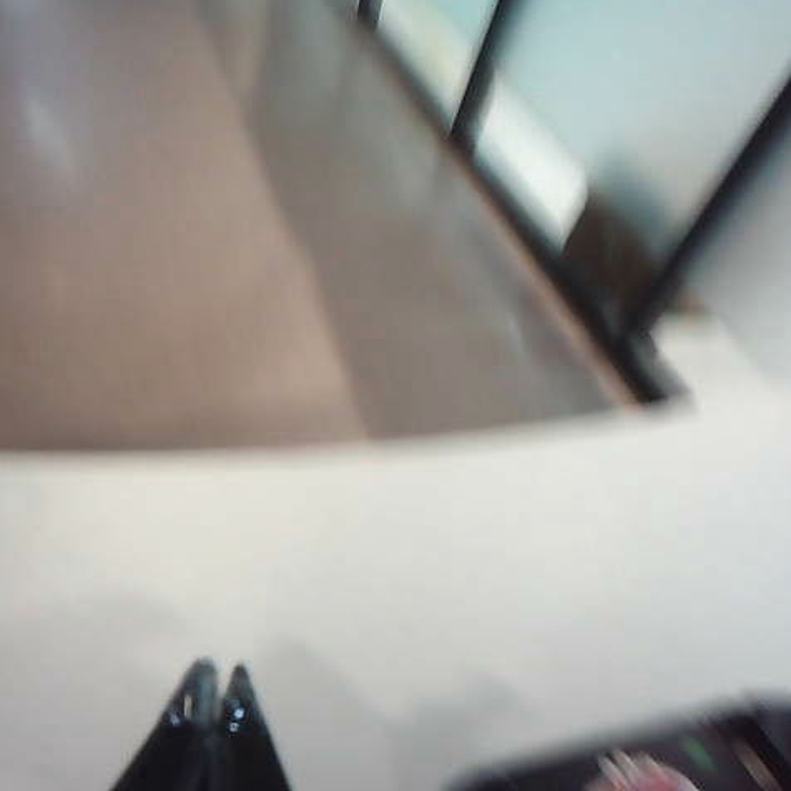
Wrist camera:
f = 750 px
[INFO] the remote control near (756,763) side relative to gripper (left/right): right
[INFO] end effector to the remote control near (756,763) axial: 15.9 cm
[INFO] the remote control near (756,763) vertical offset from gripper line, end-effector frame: 23.7 cm down
